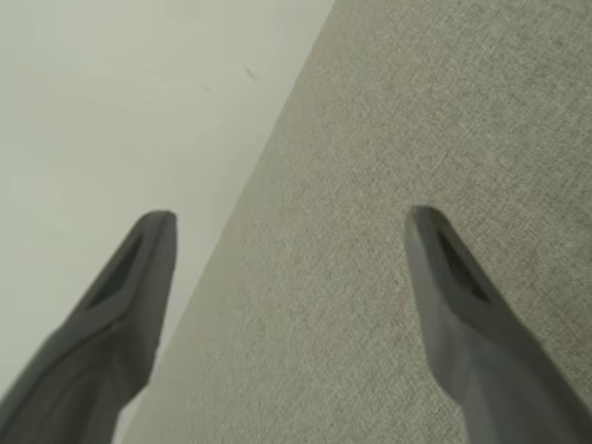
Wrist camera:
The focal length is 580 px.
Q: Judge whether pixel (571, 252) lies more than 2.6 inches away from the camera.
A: Yes
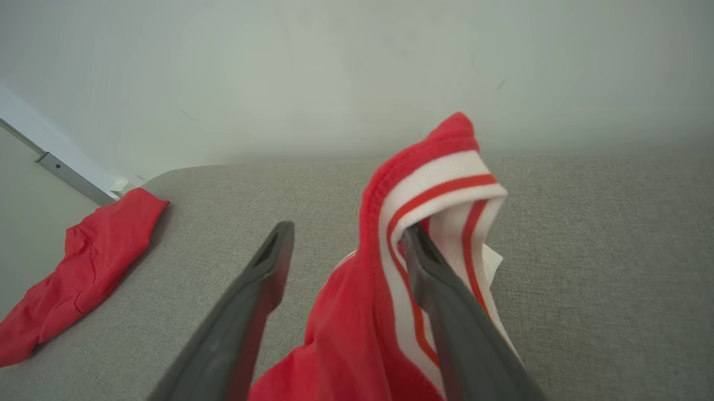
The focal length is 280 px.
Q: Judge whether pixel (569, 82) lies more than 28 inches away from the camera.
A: No
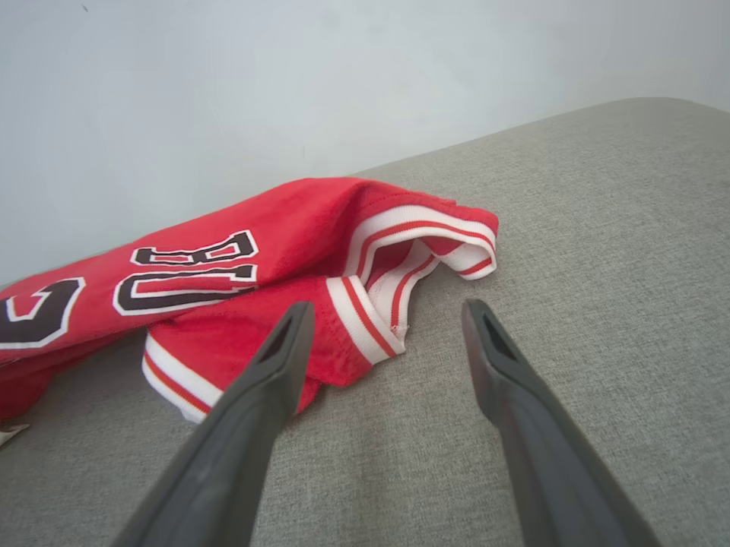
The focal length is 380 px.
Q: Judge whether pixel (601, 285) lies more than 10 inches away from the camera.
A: No
